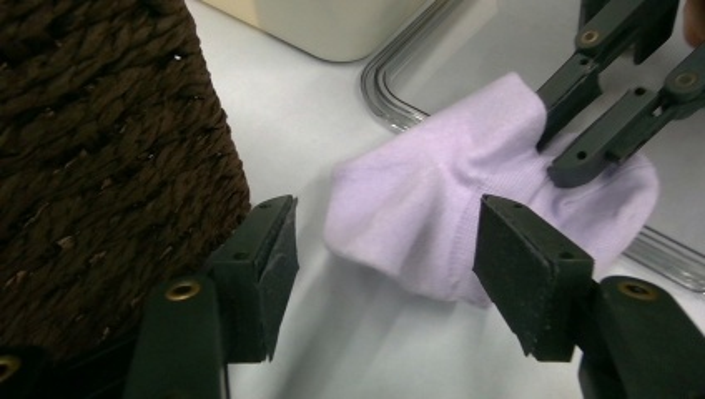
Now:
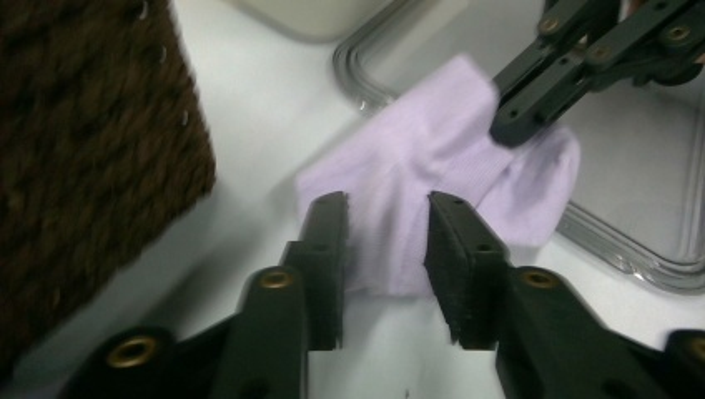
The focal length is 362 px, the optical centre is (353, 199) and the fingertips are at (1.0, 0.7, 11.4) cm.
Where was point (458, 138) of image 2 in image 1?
[502, 148]
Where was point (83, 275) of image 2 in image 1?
[129, 307]
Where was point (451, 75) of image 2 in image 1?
[500, 89]
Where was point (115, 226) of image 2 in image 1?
[157, 258]
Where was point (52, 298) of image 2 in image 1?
[102, 331]
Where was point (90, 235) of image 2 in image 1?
[134, 268]
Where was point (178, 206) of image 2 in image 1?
[216, 235]
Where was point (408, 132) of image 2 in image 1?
[451, 139]
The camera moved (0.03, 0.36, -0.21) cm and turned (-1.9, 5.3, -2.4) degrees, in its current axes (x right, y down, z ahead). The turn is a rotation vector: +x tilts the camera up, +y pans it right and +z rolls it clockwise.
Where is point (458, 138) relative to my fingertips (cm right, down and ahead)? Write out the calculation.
Same point in image 1: (502, 148)
Lens distortion: small
Corrected for the turn = (502, 148) rotated by (1.9, -5.3, 2.4) degrees = (467, 143)
Parallax in x = 467 - 458 = 9 px, too small to triangulate
Estimated depth ~ 12.1 cm
Right of the camera = (x - centre x) * depth / focal length = (458 - 353) * 12.1 / 362 = 3.5 cm
Down from the camera = (y - centre y) * depth / focal length = (138 - 199) * 12.1 / 362 = -2.0 cm
From the fingertips = (right, down, depth) - fingertips = (3.5, -2.0, 12.1) - (1.0, 0.7, 11.4) = (2.5, -2.7, 0.7) cm
Is that point where the fingertips would close? no
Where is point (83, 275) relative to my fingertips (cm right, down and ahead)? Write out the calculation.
Same point in image 1: (129, 307)
Lens distortion: small
Corrected for the turn = (129, 307) rotated by (1.9, -5.3, 2.4) degrees = (78, 290)
Parallax in y = 290 - 275 = 15 px
Pixels from centre = 290 - 199 = 91 px
Depth = (focal length * move down - pixels from centre * move ahead) / parallax = (362 * 0.36 - 91 * (-0.21)) / 15 = (130.32 - (-19.11)) / 15 = 149.43 / 15 = 10.0 cm
Right of the camera = (x - centre x) * depth / focal length = (83 - 353) * 10.0 / 362 = -7.5 cm
Down from the camera = (y - centre y) * depth / focal length = (275 - 199) * 10.0 / 362 = 2.1 cm
From the fingertips = (right, down, depth) - fingertips = (-7.5, 2.1, 10.0) - (1.0, 0.7, 11.4) = (-8.5, 1.4, -1.4) cm
Is that point where the fingertips would close? no
